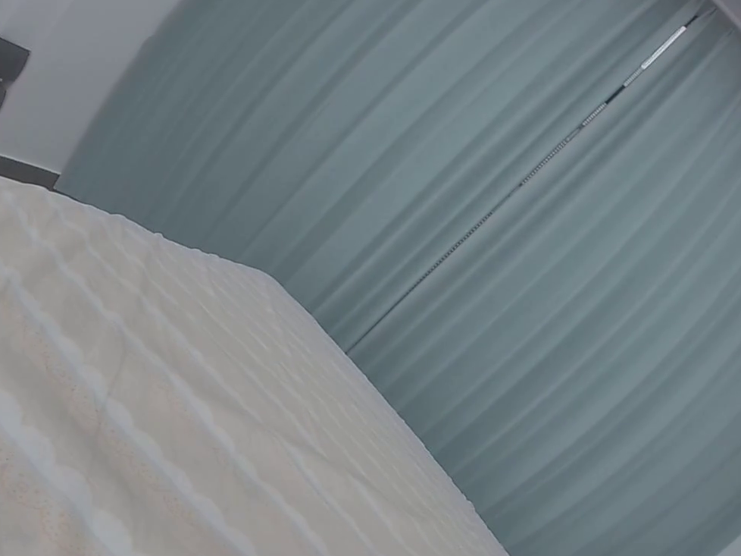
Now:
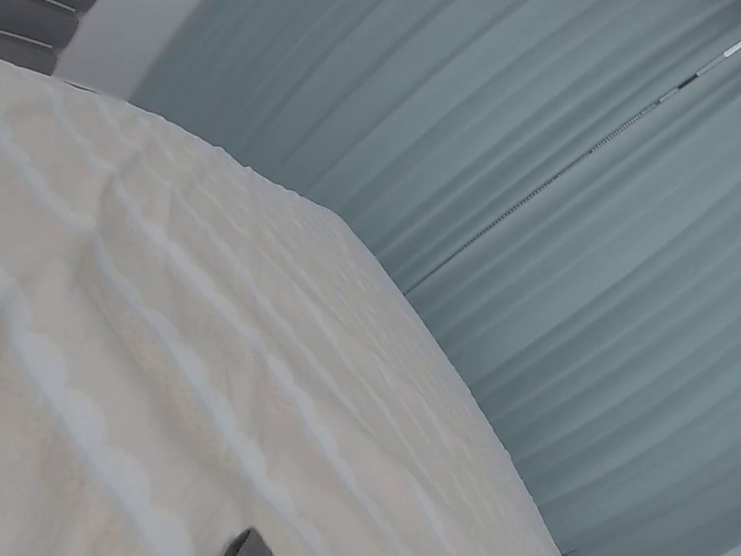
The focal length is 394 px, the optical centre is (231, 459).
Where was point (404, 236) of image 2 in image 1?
[342, 289]
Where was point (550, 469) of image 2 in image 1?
[519, 510]
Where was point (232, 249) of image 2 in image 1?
[83, 346]
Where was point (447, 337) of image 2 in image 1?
[396, 388]
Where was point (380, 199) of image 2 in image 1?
[315, 253]
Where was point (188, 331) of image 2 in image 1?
out of view
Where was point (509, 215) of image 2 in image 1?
[448, 255]
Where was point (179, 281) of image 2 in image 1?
out of view
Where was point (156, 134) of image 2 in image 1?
[22, 207]
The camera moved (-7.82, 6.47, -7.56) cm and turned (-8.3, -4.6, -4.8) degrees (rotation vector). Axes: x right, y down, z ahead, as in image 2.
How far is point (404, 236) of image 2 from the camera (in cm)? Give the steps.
Match in image 1: (342, 289)
Lens distortion: too large to triangulate
Depth by eye ≈ 120.6 cm
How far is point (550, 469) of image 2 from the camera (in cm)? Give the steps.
Match in image 1: (519, 510)
Lens distortion: too large to triangulate
Depth by eye ≈ 123.2 cm
